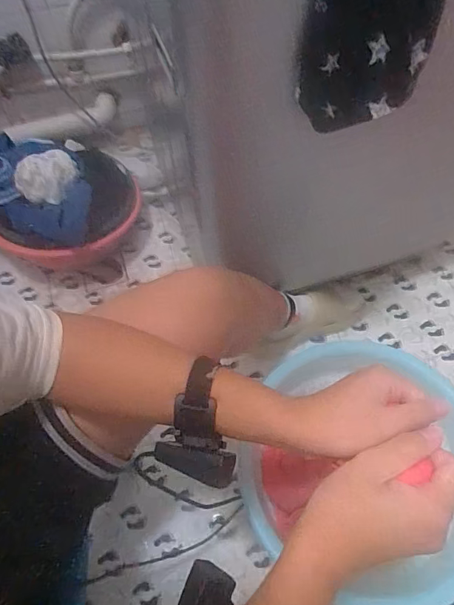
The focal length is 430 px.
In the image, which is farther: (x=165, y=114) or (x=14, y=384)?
(x=165, y=114)

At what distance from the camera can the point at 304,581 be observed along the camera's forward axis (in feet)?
0.941

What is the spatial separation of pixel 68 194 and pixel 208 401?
0.657 metres

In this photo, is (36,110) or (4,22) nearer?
(4,22)

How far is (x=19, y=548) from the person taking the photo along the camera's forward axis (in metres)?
0.441

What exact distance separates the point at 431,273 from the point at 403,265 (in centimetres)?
6.7

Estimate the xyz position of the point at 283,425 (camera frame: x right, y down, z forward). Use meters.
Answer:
(0.046, 0.099, 0.343)

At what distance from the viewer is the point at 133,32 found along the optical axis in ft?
3.263

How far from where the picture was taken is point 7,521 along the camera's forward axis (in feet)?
1.462

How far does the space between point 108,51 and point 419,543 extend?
46.10 inches

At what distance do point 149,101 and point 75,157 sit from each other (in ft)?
1.224

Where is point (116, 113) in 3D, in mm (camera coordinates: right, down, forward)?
(-318, -542, 1222)

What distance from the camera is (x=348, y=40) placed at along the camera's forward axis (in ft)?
1.270

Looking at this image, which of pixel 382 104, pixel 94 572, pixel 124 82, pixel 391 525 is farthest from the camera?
pixel 124 82

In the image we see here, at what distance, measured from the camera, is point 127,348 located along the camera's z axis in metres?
0.394

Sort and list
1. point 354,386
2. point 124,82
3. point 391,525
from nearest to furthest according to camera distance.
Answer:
point 391,525 → point 354,386 → point 124,82

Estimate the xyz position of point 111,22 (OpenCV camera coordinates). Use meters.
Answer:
(-0.268, -0.650, 0.987)

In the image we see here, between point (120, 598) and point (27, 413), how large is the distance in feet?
1.444

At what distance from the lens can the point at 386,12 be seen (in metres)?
0.367

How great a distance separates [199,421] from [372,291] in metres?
0.715

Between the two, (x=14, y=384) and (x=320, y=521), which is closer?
(x=320, y=521)

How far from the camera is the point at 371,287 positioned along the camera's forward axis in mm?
981

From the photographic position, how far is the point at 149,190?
3.627 feet
